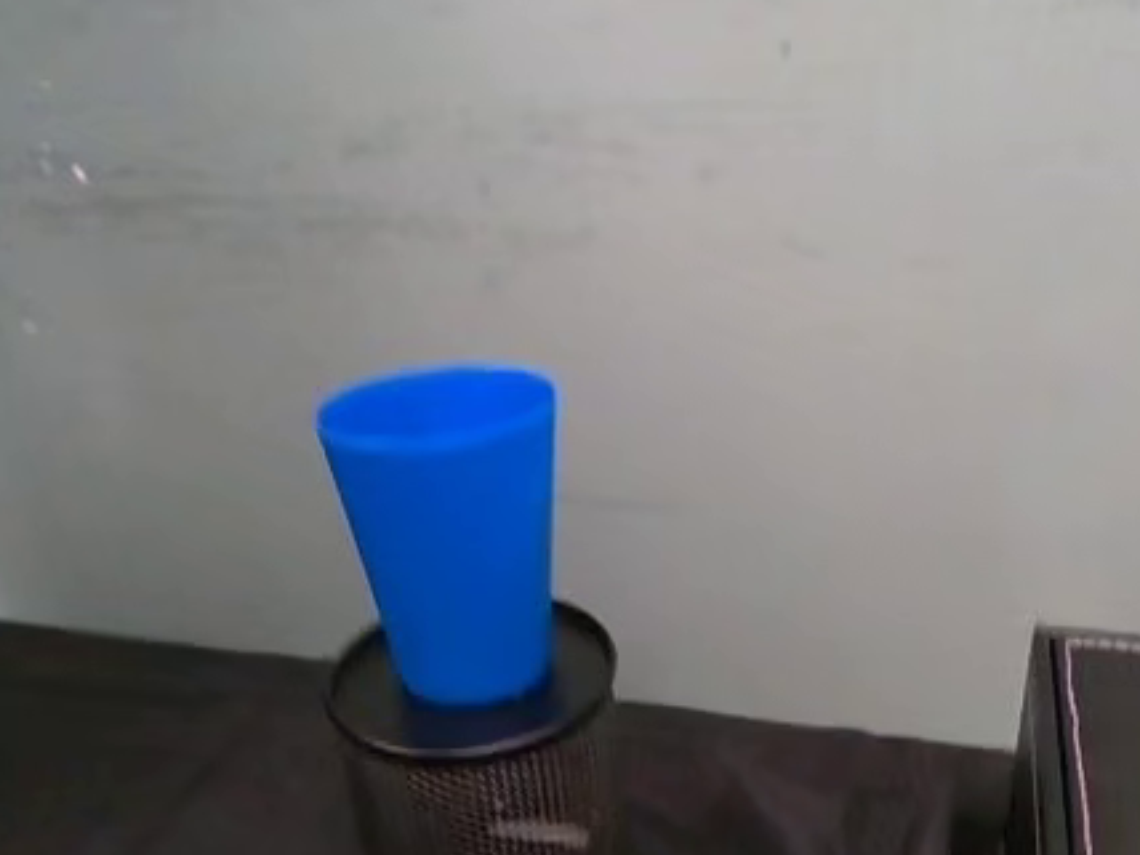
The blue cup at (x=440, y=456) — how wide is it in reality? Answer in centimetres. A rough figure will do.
around 5 cm

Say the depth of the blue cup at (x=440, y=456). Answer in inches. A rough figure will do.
around 10 in

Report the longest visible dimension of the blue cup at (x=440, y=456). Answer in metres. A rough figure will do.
around 0.10 m

